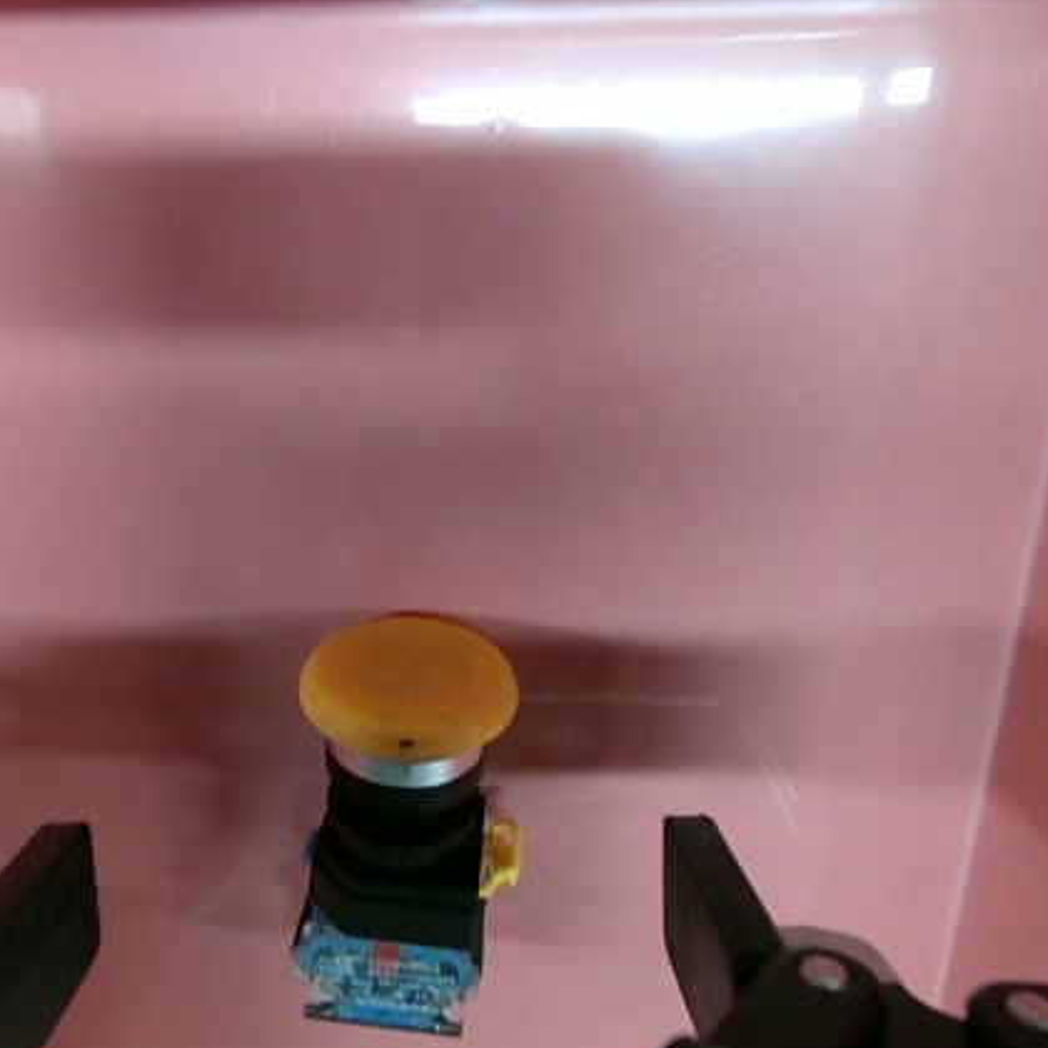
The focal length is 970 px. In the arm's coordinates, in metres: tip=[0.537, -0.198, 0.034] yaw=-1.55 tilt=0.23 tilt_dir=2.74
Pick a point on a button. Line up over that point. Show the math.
Button: pixel (395, 824)
Spot straight below the gripper: (390, 802)
Offset right in the image ≈ 0.000 m
Offset up in the image ≈ -0.005 m
Image right, in the arm's axes = (cos(yaw), sin(yaw)) = (cos(-1.55), sin(-1.55)) = (0.021, -1.000)
Image up, in the arm's axes = (-sin(yaw), cos(yaw)) = (1.000, 0.021)
Move = offset right × image right + offset up × image up = 0.000 × (0.021, -1.000) + (-0.005) × (1.000, 0.021) = (-0.005, 0.000) m
New position = tip + move = (0.537, -0.198) + (-0.005, 0.000) = (0.532, -0.198) m
Distance to move = √((-0.005)² + 0.000²) = 0.005 m
Lined up before moving (within 0.02 m)? 0.005 < 0.02, so yes
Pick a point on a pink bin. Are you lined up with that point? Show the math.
Pink bin: pixel (465, 338)
Spot straight below the gripper: (390, 802)
Offset right in the image ≈ 0.013 m
Offset up in the image ≈ 0.080 m
Image right, in the arm's axes = (cos(yaw), sin(yaw)) = (cos(-1.55), sin(-1.55)) = (0.021, -1.000)
Image up, in the arm's axes = (-sin(yaw), cos(yaw)) = (1.000, 0.021)
Move = offset right × image right + offset up × image up = 0.013 × (0.021, -1.000) + 0.080 × (1.000, 0.021) = (0.080, -0.011) m
New position = tip + move = (0.537, -0.198) + (0.080, -0.011) = (0.617, -0.209) m
Distance to move = √(0.080² + (-0.011)²) = 0.081 m
Lined up (within 0.02 m)? 0.081 ≥ 0.02, so no
